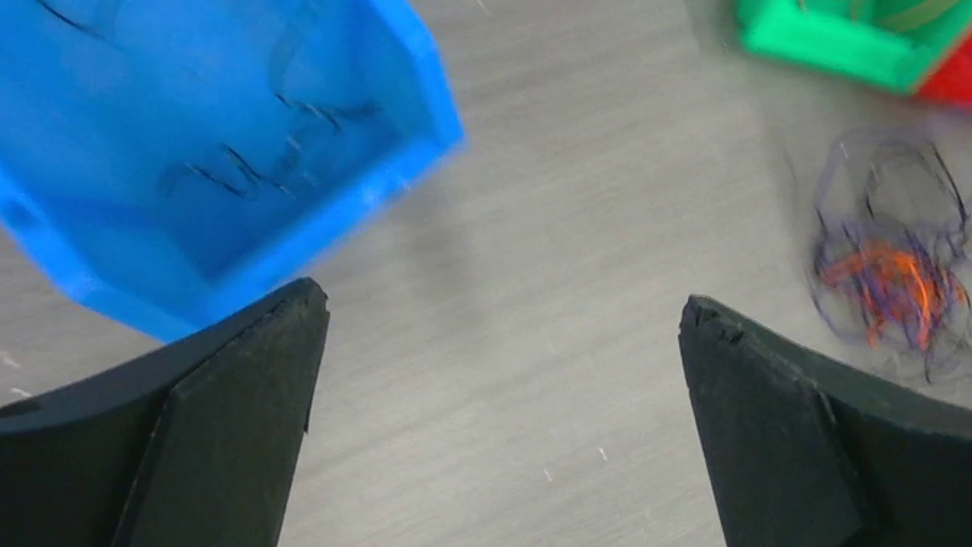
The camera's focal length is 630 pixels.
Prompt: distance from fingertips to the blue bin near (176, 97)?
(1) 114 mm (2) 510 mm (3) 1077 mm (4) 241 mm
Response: 4

